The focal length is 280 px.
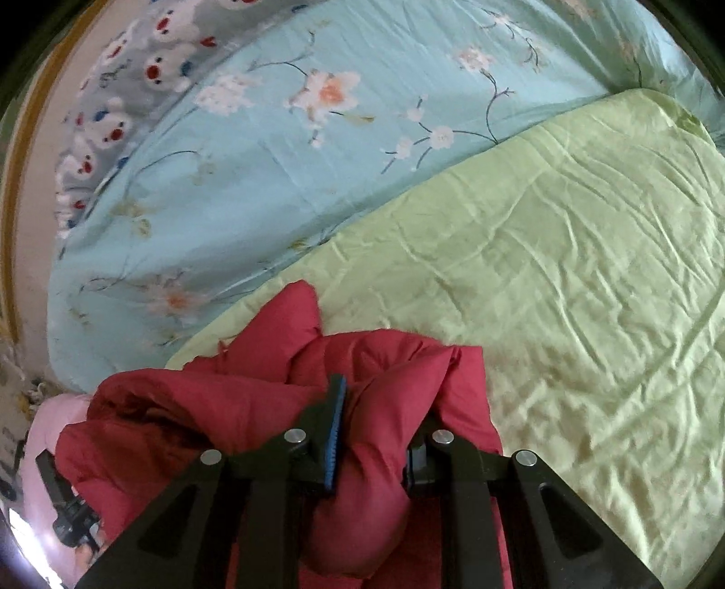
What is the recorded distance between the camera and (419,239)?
24.4 centimetres

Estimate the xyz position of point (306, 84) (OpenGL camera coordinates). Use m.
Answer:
(-0.059, 0.212, -0.196)

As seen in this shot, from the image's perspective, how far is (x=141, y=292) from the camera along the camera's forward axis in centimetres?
27.9

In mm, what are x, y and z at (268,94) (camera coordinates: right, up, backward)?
(-95, 205, -196)

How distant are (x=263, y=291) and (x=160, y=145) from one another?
0.217 metres

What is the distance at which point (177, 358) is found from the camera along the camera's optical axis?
1.202 feet

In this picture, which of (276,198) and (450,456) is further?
(276,198)

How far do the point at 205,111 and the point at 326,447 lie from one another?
306 millimetres

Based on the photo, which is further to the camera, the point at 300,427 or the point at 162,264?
the point at 162,264

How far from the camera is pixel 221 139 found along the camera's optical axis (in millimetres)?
209

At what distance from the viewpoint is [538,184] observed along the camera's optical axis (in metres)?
0.196

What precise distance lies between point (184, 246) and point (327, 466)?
0.946 feet

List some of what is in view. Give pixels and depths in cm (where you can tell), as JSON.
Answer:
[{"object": "pink sleeve", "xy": [50, 435]}, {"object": "green quilt", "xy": [567, 272], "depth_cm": 15.4}, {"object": "grey bear-print fabric", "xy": [136, 68]}, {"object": "blue cover", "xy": [272, 159], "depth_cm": 22.7}]

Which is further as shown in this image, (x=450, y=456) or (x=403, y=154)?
(x=403, y=154)

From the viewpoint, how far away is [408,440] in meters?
0.083

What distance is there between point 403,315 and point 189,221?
9.41 inches

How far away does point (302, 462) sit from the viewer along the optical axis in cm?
7.3

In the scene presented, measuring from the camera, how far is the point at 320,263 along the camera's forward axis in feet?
0.941
